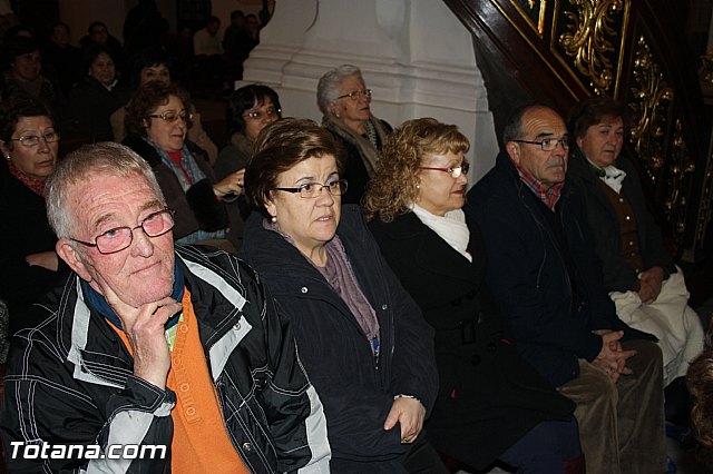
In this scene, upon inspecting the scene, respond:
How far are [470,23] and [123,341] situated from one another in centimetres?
309

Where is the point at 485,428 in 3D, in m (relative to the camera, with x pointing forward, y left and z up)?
(2.73, -0.47, -0.71)

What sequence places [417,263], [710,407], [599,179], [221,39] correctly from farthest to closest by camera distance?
[221,39], [599,179], [417,263], [710,407]

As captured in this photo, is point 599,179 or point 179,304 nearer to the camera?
point 179,304

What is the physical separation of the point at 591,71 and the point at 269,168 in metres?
2.63

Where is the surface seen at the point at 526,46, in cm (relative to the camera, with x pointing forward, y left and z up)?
(418, -95, 107)

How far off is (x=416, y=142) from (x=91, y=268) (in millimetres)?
1435

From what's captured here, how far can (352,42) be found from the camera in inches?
200

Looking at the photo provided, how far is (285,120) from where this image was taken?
252 cm

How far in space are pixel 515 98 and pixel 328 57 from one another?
1.42 meters

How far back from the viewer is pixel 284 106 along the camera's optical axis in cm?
540

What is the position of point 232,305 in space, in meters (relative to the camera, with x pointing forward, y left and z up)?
(1.96, 0.33, -0.18)

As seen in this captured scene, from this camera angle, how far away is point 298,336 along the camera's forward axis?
2279mm

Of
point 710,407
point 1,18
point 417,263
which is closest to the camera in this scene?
point 710,407

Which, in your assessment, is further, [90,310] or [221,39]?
[221,39]

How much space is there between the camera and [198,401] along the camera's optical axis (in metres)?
1.89

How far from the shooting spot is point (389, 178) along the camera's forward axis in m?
2.89

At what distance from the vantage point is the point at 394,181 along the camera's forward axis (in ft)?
9.45

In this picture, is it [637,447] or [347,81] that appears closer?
[637,447]

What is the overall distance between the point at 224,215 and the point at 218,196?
0.10m

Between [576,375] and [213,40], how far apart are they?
12628 millimetres

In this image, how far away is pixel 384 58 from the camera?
4.95 m

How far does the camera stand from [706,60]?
18.2 feet
